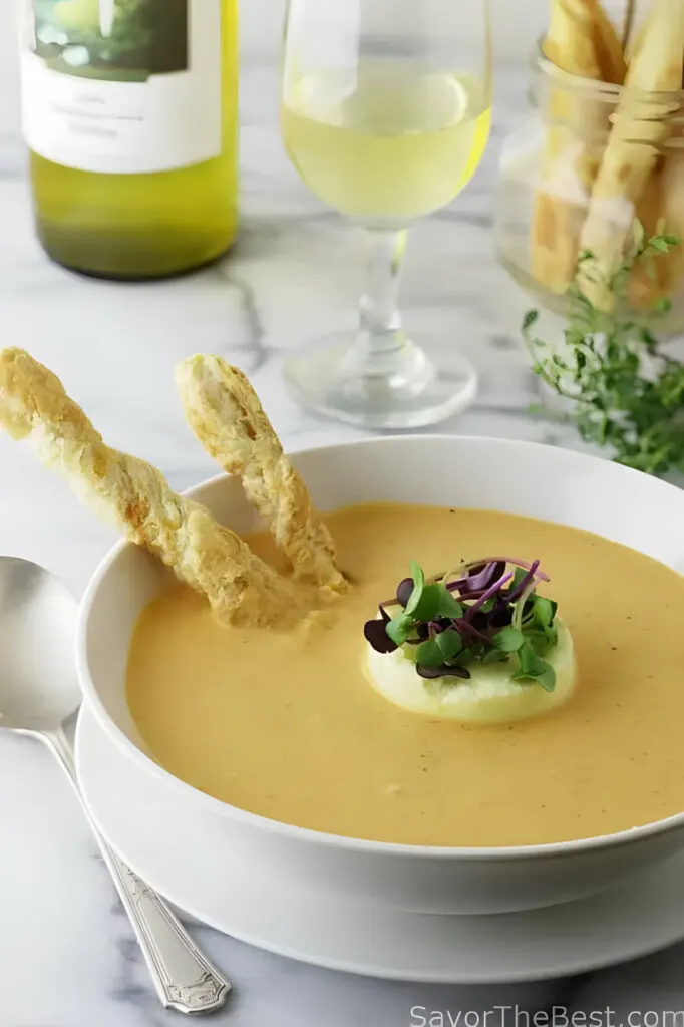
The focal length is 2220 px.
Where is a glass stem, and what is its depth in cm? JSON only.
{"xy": [380, 307], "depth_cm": 84.9}
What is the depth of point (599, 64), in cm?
79.7
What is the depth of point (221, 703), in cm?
61.5
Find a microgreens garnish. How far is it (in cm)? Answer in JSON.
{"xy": [470, 621], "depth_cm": 62.1}
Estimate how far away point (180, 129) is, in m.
0.85
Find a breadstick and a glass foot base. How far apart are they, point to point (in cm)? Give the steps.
Breadstick: pixel (256, 463), depth ≈ 67.4 cm
Glass foot base: pixel (381, 385), depth ≈ 84.2 cm
Gap in the image plane ≈ 5.3 cm
Depth gap = 84.2 - 67.4 = 16.8 cm
Straight-line distance = √(gap in the image plane² + depth gap²) = √(5.3² + 16.8²) = 17.6 cm
